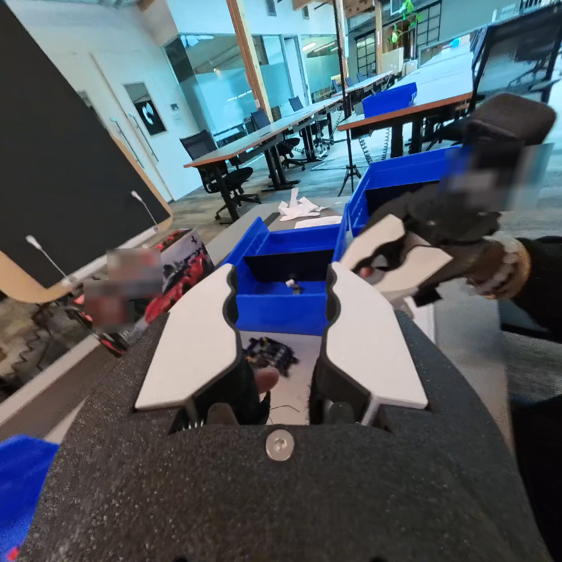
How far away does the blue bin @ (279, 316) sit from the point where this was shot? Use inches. 14.4
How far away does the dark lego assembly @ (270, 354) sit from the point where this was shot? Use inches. 14.6
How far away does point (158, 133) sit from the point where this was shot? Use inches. 170.1
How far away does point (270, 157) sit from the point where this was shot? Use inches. 127.9
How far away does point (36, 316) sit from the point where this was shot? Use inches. 91.8
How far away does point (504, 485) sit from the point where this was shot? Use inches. 1.8
